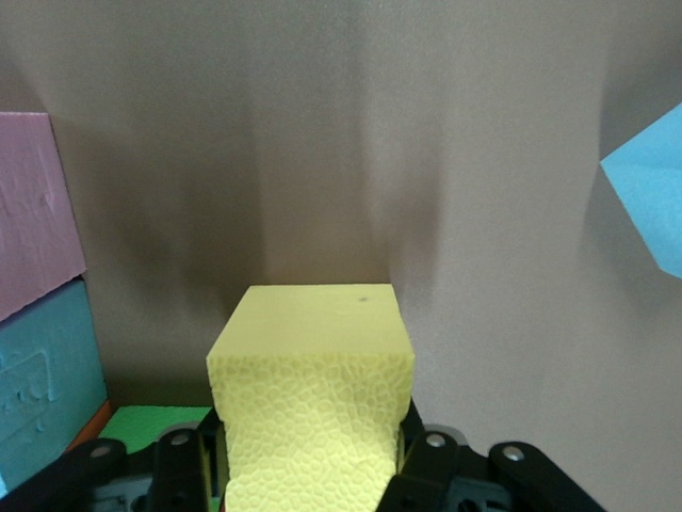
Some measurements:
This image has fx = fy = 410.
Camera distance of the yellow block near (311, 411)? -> Around 12.3 centimetres.
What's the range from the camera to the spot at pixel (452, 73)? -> Looks like 15.2 centimetres.
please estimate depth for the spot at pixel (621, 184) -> The spot at pixel (621, 184) sits about 16.0 centimetres away.
